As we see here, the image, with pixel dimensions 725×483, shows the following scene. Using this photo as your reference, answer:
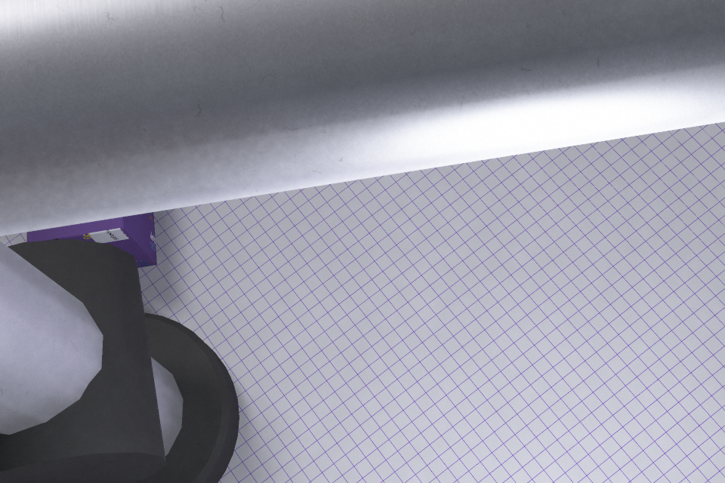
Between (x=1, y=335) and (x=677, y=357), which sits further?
(x=677, y=357)

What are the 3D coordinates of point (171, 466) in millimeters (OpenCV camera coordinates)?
(-118, 139, 662)

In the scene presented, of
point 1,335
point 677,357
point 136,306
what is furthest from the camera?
point 677,357

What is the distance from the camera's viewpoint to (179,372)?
682mm

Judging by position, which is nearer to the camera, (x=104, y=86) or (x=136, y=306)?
(x=104, y=86)

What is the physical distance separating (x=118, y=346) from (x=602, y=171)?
0.356 m

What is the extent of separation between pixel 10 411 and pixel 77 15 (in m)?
0.265

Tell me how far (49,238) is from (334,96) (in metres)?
0.450

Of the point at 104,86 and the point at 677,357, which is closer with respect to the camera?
the point at 104,86

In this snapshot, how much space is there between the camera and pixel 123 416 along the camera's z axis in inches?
20.99

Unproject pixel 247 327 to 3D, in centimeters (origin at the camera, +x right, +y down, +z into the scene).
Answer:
(-7.8, 5.8, 72.4)

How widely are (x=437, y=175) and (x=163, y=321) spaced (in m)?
0.212

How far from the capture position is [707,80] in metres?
0.292

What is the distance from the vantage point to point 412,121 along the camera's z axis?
0.286 meters

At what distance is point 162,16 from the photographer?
10.67 inches

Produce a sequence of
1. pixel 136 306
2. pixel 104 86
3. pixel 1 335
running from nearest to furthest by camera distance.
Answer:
pixel 104 86 < pixel 1 335 < pixel 136 306

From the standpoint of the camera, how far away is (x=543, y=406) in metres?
0.682

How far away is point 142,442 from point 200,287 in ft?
0.698

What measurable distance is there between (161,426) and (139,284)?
0.094 meters

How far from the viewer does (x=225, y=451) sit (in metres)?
0.674

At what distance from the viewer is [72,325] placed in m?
0.505

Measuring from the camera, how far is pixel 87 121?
274 mm

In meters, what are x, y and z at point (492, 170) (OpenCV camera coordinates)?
(0.089, -0.049, 0.742)
